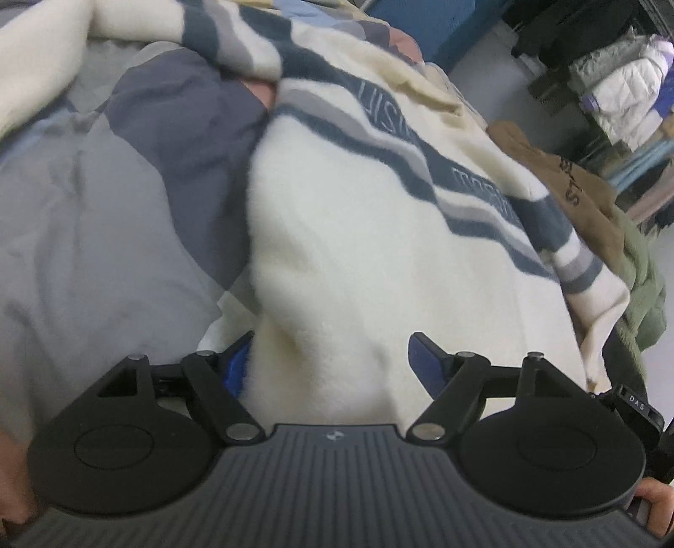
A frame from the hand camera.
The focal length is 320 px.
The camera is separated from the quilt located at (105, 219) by 11.1 centimeters.
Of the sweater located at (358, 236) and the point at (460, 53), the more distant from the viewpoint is the point at (460, 53).
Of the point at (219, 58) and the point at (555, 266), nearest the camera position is the point at (219, 58).
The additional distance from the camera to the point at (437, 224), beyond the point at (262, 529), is 22.2 centimeters.
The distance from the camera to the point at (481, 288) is 24.9 centimeters.
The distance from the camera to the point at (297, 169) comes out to 18.0 centimeters.
